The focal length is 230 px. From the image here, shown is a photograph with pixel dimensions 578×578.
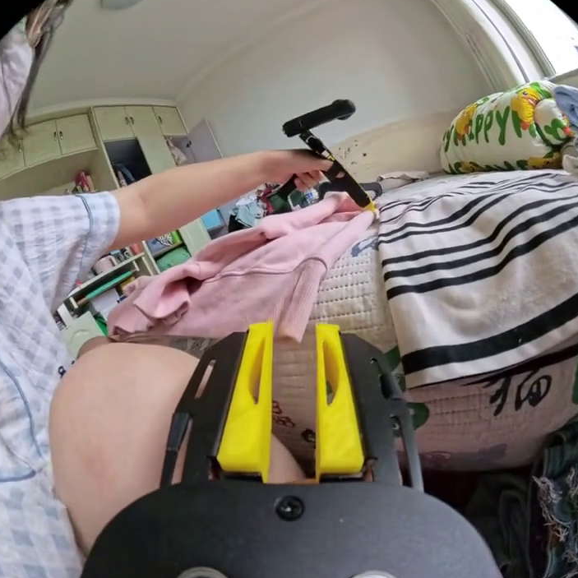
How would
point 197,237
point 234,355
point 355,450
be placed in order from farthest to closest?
point 197,237
point 234,355
point 355,450

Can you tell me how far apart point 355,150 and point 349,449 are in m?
2.542

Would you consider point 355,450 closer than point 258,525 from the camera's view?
No

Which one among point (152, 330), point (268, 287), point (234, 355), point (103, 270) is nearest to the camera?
point (234, 355)

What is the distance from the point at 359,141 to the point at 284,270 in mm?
2382

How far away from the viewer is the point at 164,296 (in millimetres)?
285

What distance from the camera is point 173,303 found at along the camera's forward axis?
28.9cm

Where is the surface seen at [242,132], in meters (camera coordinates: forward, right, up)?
(2.467, -0.550, 1.902)

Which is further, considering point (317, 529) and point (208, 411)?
point (208, 411)

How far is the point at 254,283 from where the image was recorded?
0.826ft

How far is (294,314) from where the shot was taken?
0.625 ft

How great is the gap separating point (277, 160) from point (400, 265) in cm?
25.5

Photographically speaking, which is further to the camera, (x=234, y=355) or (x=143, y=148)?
(x=143, y=148)

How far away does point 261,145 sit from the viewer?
245.7cm

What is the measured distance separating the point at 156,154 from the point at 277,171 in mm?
2902

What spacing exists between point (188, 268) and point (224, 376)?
0.822 feet

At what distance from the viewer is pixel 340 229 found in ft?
0.958

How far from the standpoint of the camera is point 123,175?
206.4 centimetres

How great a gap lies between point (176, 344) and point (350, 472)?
0.326 m

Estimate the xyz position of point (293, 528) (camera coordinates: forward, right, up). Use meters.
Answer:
(0.032, 0.001, -0.050)

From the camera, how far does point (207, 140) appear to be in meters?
2.625

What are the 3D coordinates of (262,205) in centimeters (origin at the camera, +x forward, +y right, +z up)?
(243.0, -28.2, 89.8)

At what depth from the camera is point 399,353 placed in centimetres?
15.4
